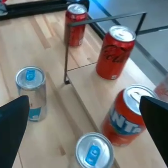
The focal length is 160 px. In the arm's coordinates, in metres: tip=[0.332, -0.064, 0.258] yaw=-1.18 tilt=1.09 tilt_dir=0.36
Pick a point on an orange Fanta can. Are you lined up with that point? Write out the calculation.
Orange Fanta can: pixel (132, 116)
Where the gripper would land, going straight down: (74, 159)
Offset right in the image ~ 0.079 m
Offset up in the image ~ 0.051 m
Image right, in the arm's axes = (cos(yaw), sin(yaw)) = (cos(-1.18), sin(-1.18)) = (0.381, -0.925)
Image up, in the arm's axes = (-sin(yaw), cos(yaw)) = (0.925, 0.381)
Move = offset right * image right + offset up * image up = 0.079 * (0.381, -0.925) + 0.051 * (0.925, 0.381) = (0.077, -0.054) m
Target = tip + move = (0.332, -0.064) + (0.077, -0.054) = (0.409, -0.118) m
Length of the move = sqrt(0.077**2 + (-0.054)**2) = 0.094 m
Lined up (within 0.02 m)? 0.094 >= 0.02, so no
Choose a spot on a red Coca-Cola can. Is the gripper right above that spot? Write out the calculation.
Red Coca-Cola can: pixel (114, 53)
Where the gripper would land, going straight down: (74, 159)
Offset right in the image ~ 0.084 m
Offset up in the image ~ 0.200 m
Image right, in the arm's axes = (cos(yaw), sin(yaw)) = (cos(-1.18), sin(-1.18)) = (0.381, -0.925)
Image up, in the arm's axes = (-sin(yaw), cos(yaw)) = (0.925, 0.381)
Move = offset right * image right + offset up * image up = 0.084 * (0.381, -0.925) + 0.200 * (0.925, 0.381) = (0.217, -0.002) m
Target = tip + move = (0.332, -0.064) + (0.217, -0.002) = (0.549, -0.066) m
Length of the move = sqrt(0.217**2 + (-0.002)**2) = 0.217 m
Lined up (within 0.02 m)? 0.217 >= 0.02, so no
